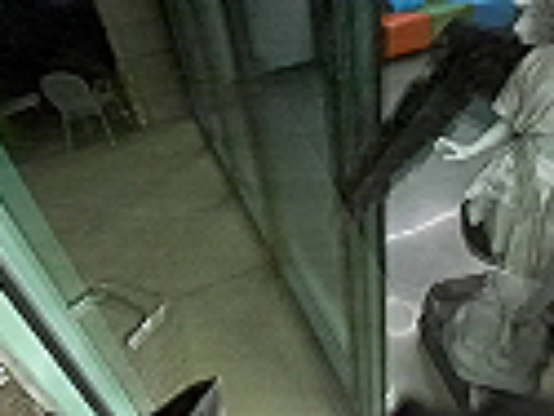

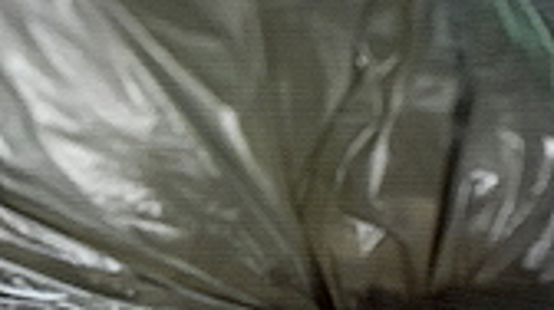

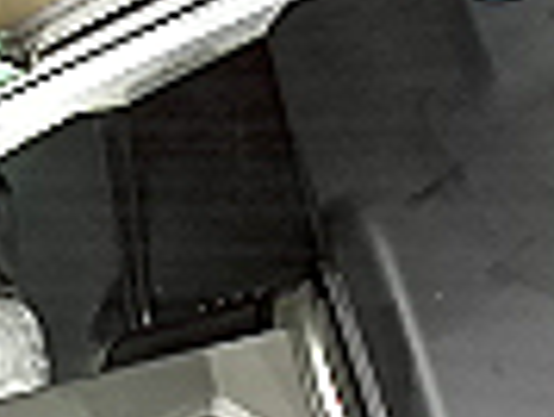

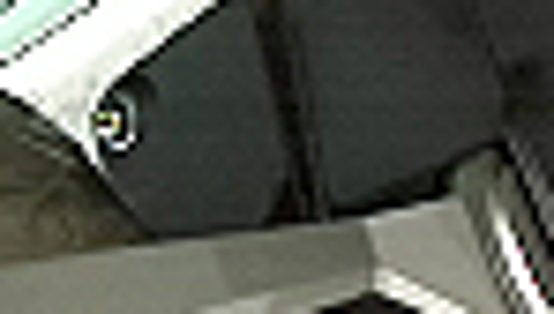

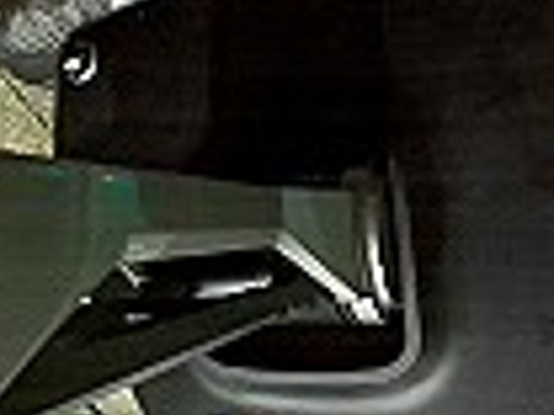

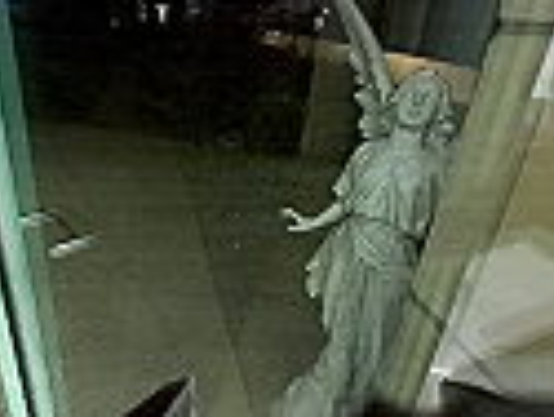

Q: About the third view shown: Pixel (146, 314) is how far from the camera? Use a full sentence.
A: Seen from the camera, pixel (146, 314) lies at a depth of 0.50 m.
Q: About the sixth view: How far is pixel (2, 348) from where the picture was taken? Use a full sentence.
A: From the lens, pixel (2, 348) is about 0.84 m away.
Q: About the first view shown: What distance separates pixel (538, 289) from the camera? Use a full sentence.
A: Pixel (538, 289) sits 1.11 m from the camera.
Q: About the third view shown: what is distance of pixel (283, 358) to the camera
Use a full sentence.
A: Along the camera's viewing axis, pixel (283, 358) is 0.33 m out.
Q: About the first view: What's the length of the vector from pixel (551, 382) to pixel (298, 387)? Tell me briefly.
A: Straight-line distance, pixel (551, 382) to pixel (298, 387): 0.95 m.
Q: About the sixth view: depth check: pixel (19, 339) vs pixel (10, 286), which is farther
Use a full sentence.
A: Comparing pixel (10, 286) and pixel (19, 339), the more distant object is pixel (19, 339).
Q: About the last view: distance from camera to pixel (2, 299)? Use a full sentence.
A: The depth of pixel (2, 299) is 0.76 m.
